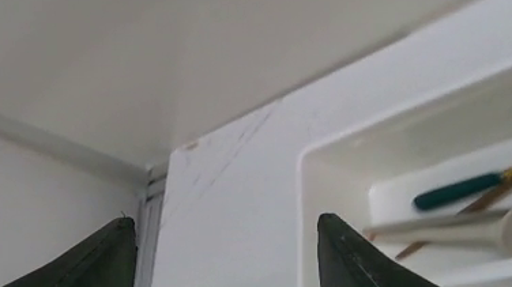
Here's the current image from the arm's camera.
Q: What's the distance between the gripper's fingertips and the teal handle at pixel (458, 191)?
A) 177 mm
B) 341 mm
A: B) 341 mm
